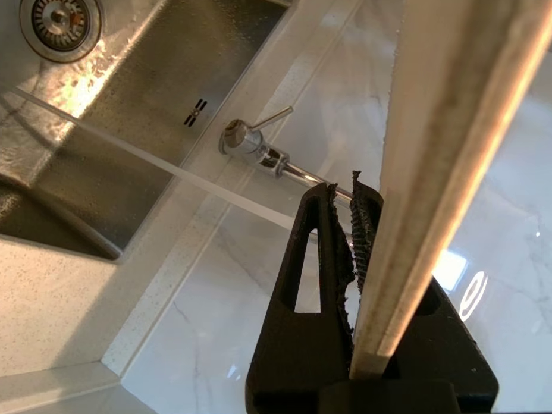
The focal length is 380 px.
measured depth of the steel sink located at (122, 113): 61.4 cm
measured distance point (63, 255) to the thin side lever located at (250, 140): 26.9 cm
which farther the thin side lever located at (250, 140) or point (300, 89): point (300, 89)
the steel sink located at (122, 113) / point (247, 102) distance: 19.2 cm
